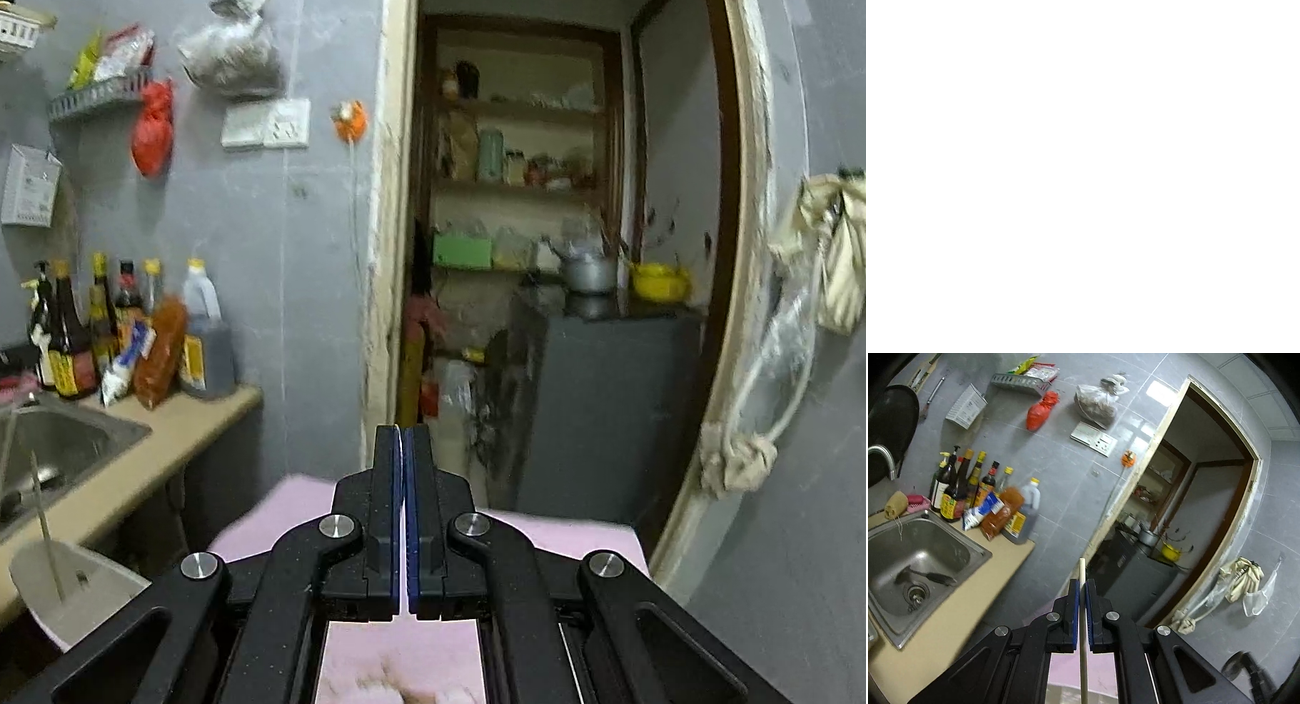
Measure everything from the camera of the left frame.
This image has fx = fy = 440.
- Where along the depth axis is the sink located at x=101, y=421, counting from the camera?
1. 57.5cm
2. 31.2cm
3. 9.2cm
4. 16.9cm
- 1
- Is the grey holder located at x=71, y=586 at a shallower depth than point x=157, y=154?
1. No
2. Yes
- 2
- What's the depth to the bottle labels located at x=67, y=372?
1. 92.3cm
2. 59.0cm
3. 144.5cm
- 2
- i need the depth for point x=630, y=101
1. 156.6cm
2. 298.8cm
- 1
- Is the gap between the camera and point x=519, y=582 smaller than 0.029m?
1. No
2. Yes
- 1
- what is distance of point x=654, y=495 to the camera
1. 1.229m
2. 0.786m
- 1
